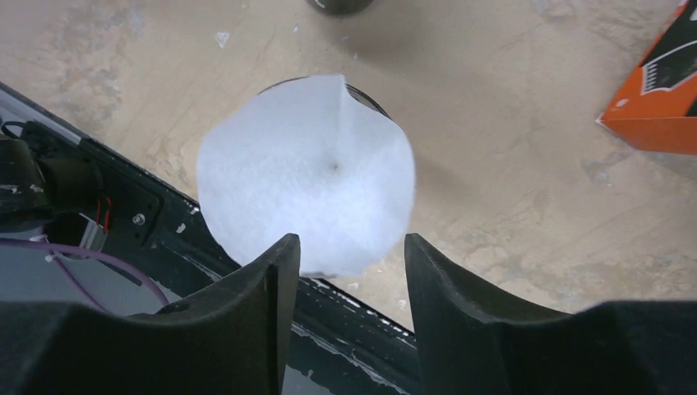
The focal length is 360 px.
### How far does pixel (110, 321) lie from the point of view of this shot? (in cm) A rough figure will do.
Depth: 4 cm.

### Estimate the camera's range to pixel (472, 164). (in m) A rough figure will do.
That's 0.37 m.

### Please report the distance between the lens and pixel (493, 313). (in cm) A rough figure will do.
Estimated at 7 cm.

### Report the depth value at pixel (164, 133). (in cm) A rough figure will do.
Pixel (164, 133) sits about 42 cm away.

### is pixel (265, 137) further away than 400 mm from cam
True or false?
False.

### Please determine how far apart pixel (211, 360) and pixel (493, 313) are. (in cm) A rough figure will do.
Somewhere around 5 cm.

